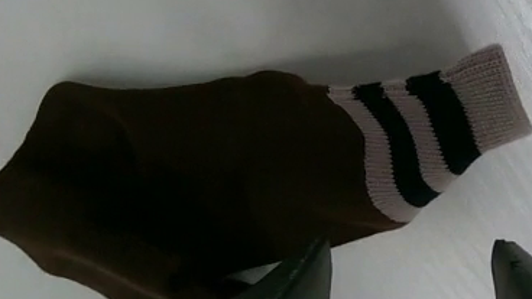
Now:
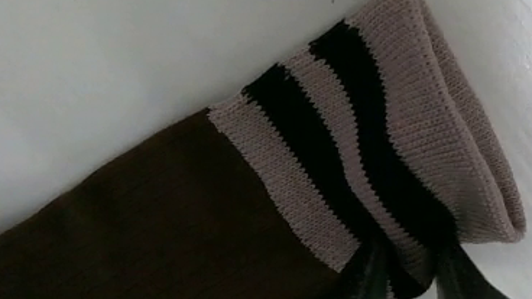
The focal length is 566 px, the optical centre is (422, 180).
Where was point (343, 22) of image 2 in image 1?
moved
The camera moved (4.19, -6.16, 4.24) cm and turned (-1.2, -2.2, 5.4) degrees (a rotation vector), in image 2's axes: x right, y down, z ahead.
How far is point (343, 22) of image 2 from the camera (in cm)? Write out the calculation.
In image 1: it moved, so can't triangulate
Depth by eye: about 12.8 cm
